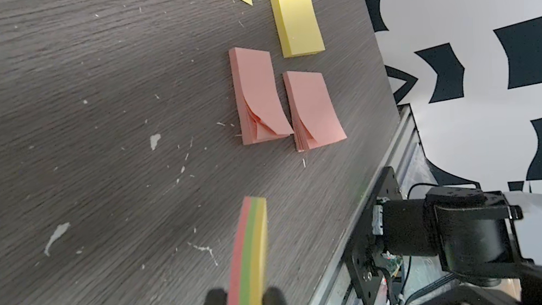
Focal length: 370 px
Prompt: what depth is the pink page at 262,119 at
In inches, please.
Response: 11.9 inches

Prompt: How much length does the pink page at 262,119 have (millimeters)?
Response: 75 millimeters

